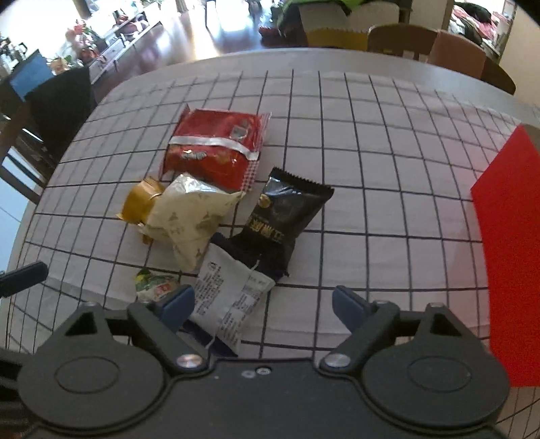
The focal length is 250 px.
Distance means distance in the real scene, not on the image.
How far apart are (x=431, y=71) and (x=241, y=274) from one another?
474 millimetres

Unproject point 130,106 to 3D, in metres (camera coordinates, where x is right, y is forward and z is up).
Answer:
(-0.225, 0.338, 0.208)

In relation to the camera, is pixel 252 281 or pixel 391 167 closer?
pixel 252 281

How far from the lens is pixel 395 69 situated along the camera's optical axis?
31.5 cm

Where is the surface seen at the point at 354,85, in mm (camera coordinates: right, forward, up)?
(125, 296, 204)

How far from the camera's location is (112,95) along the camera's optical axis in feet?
1.226

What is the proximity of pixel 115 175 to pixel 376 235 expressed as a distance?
30.0 cm

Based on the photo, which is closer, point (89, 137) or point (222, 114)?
point (222, 114)

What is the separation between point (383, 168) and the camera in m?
0.231

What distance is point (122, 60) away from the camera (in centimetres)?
226.2

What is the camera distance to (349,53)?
0.342m

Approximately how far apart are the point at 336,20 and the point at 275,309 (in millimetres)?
1776

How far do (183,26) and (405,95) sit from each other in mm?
3785

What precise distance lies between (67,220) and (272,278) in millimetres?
274

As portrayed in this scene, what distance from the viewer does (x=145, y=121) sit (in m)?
0.309

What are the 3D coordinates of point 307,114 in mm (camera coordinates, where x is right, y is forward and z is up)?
(50, 274, 139)

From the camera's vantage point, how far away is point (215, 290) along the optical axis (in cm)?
18.0

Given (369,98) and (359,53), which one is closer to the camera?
(369,98)

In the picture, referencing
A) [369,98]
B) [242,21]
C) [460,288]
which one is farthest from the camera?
[242,21]

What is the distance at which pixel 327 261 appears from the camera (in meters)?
0.198

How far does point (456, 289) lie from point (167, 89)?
0.464m

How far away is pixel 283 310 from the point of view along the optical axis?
0.186 m

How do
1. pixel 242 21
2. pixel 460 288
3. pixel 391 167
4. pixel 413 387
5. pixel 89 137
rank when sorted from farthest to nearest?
pixel 242 21
pixel 89 137
pixel 391 167
pixel 460 288
pixel 413 387
